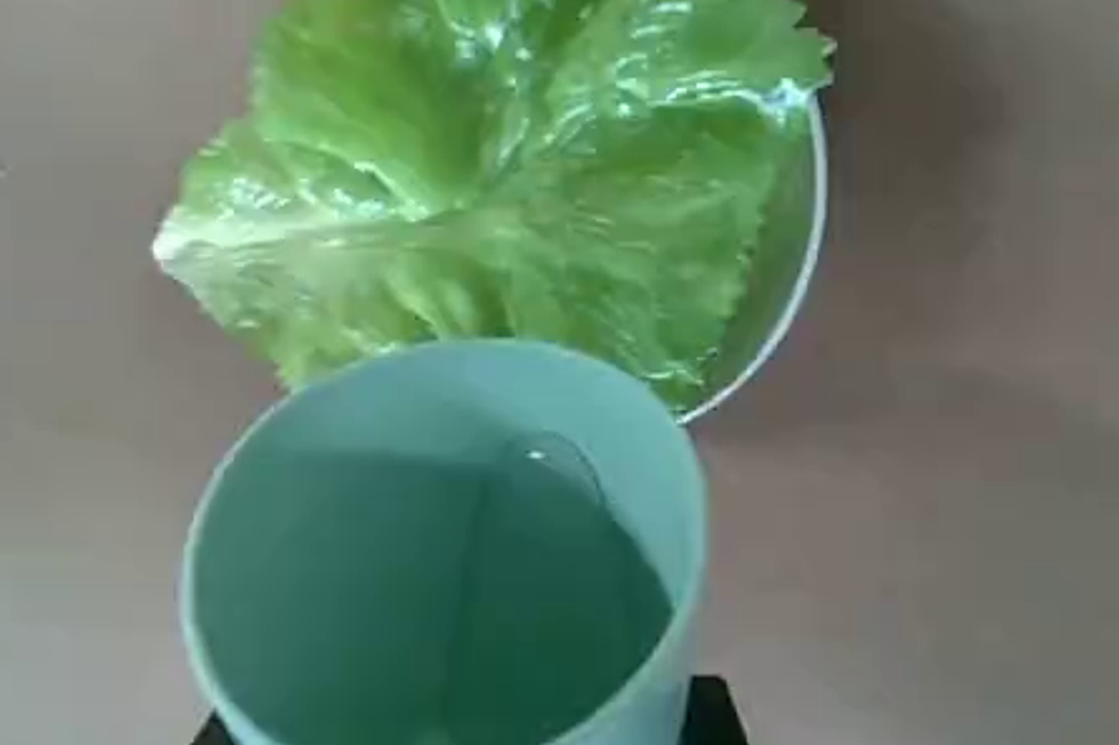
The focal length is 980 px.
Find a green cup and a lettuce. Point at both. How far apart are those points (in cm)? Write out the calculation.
Green cup: pixel (446, 610), depth: about 17.4 cm
Lettuce: pixel (499, 134), depth: about 21.1 cm
Difference across the image: about 9.4 cm
Depth difference = 21.1 - 17.4 = 3.7 cm
Distance = sqrt(difference across the image^2 + depth difference^2) = sqrt(9.4^2 + 3.7^2) = 10.1 cm
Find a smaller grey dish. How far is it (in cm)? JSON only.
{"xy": [805, 270], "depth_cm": 19.1}
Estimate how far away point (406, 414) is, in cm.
15.1
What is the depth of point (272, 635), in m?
0.15
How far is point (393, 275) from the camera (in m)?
0.23
